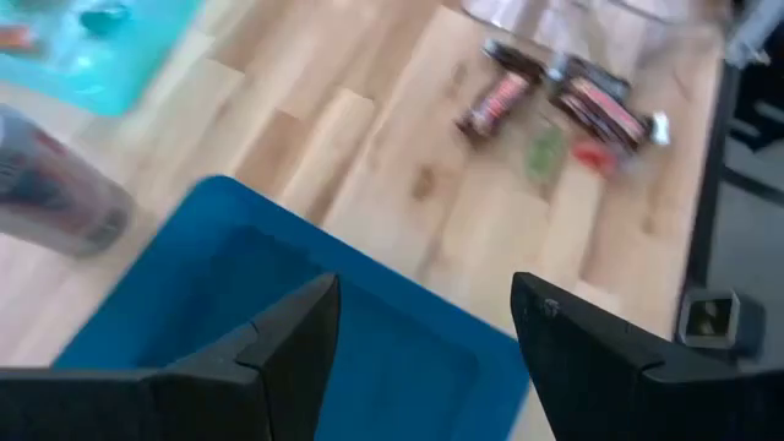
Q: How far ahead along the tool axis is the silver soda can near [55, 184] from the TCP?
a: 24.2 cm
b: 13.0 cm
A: b
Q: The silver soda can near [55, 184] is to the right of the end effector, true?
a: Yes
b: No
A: b
